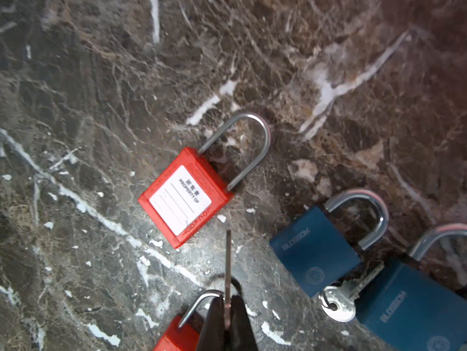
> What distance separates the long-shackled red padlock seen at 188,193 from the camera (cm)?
12 cm.
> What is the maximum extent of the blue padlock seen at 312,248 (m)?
0.06 m.
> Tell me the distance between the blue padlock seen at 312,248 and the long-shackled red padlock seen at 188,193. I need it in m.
0.08 m.
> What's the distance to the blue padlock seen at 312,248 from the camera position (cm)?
12 cm.
